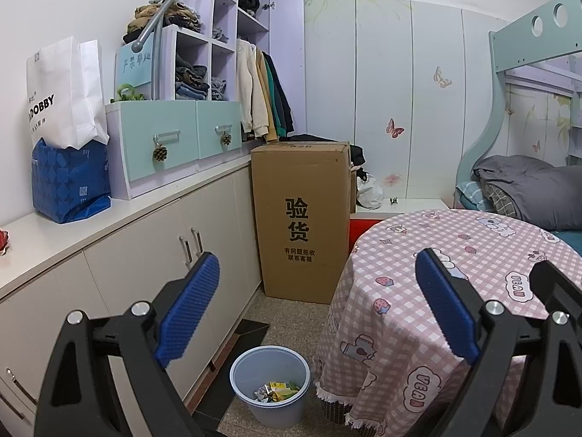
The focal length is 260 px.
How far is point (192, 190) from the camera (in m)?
0.80
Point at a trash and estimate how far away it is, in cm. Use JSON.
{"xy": [274, 392], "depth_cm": 67.8}
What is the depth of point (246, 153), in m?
1.39
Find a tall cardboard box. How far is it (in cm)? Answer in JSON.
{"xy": [300, 182], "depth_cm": 117.2}
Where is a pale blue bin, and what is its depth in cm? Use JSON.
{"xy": [262, 365], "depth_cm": 72.6}
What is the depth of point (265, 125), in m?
1.34
